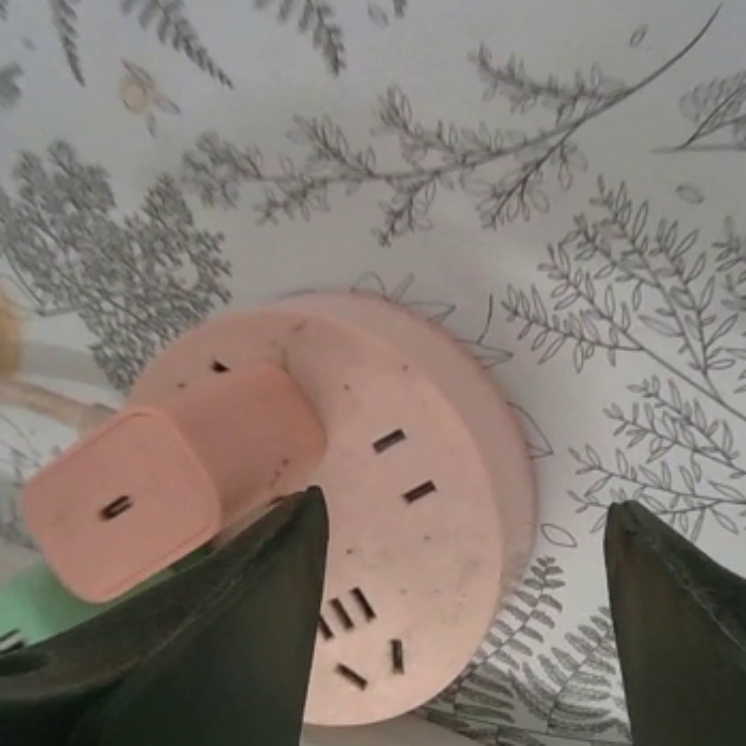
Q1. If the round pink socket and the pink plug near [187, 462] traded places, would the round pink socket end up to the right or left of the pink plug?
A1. Left.

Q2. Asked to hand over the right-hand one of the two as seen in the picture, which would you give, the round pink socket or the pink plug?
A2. The round pink socket.

